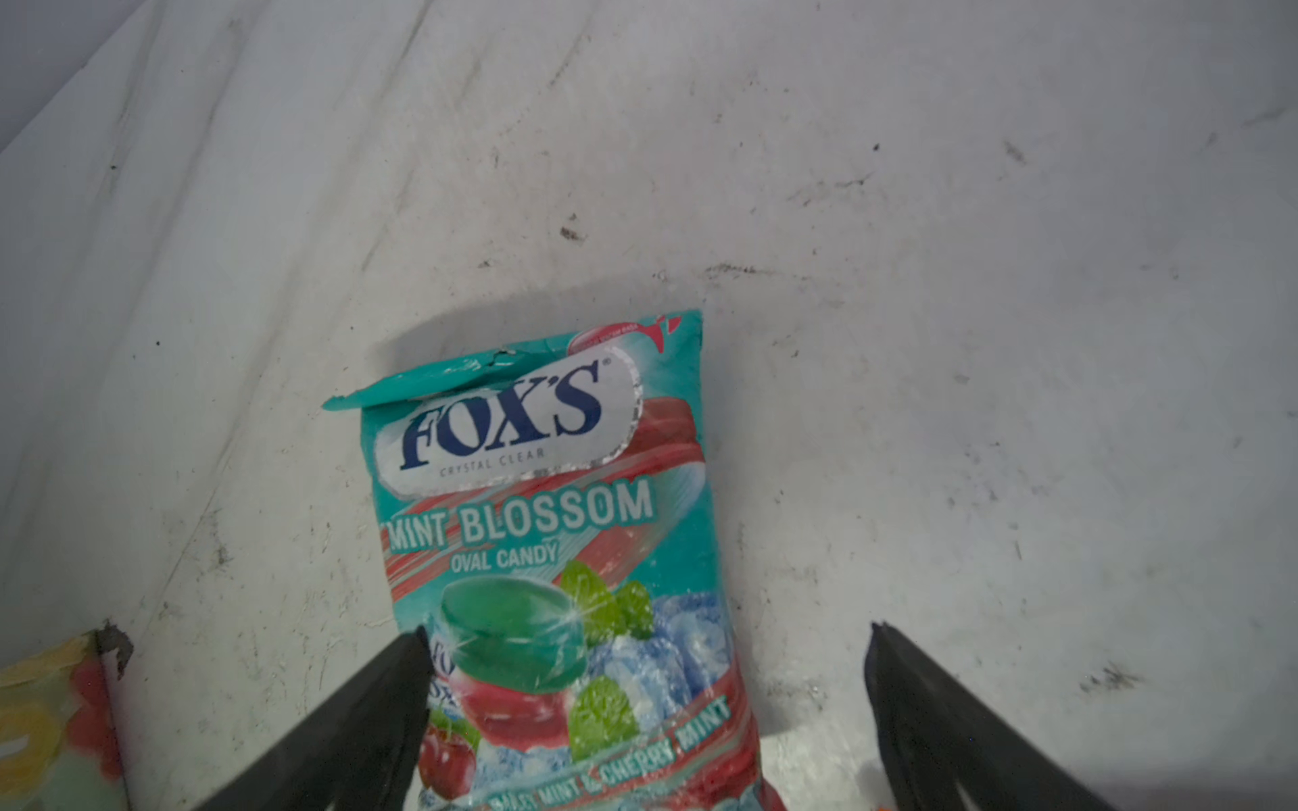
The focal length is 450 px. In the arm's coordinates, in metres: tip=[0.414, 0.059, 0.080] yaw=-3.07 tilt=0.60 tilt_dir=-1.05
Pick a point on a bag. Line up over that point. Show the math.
Bag: pixel (534, 449)
Going straight down, the gripper lands at: (671, 609)
Gap right in the image ≈ -0.039 m
Gap up in the image ≈ 0.038 m
Image right, in the arm's axes = (cos(yaw), sin(yaw)) = (cos(-3.07), sin(-3.07)) = (-0.997, -0.072)
Image up, in the arm's axes = (-sin(yaw), cos(yaw)) = (0.072, -0.997)
Move = gap right * image right + gap up * image up = -0.039 * (-0.997, -0.072) + 0.038 * (0.072, -0.997) = (0.042, -0.035) m
Target = tip + move = (0.414, 0.059) + (0.042, -0.035) = (0.456, 0.024) m
Distance to move = sqrt(0.042^2 + (-0.035)^2) = 0.055 m
Lined up already (within 0.02 m)? 0.055 >= 0.02, so no
